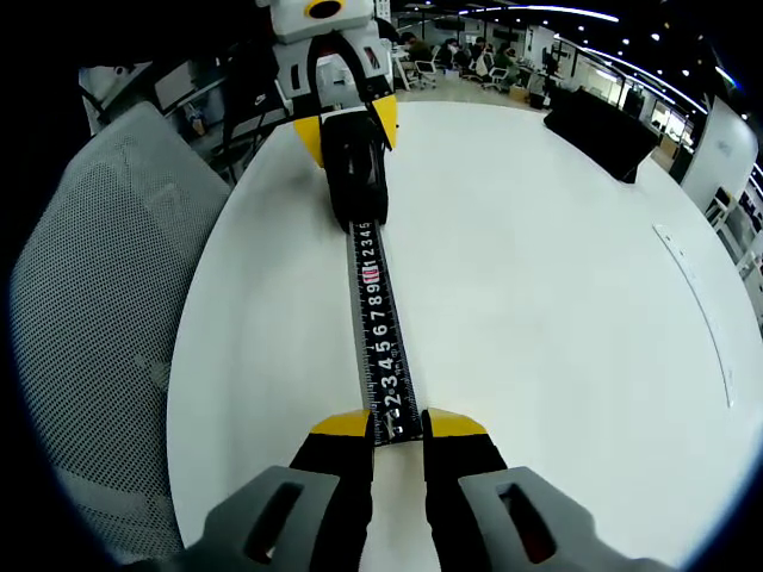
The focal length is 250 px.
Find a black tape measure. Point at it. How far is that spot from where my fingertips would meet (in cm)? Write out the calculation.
Where the fingertips would meet: pixel (397, 408), depth ~ 12.5 cm
Black tape measure: pixel (390, 396), depth ~ 11.7 cm
Forward = object depth - fingertip depth = 11.7 - 12.5 = -0.8 cm
Right of the fingertips ~ -0.4 cm
Down from the fingertips ~ -1.1 cm
Distance = sqrt(forward**2 + right**2 + down**2) = sqrt((-0.8)**2 + (-0.4)**2 + (-1.1)**2) = 1.4 cm
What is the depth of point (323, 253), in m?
0.193
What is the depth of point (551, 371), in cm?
13.1
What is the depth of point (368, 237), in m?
0.184
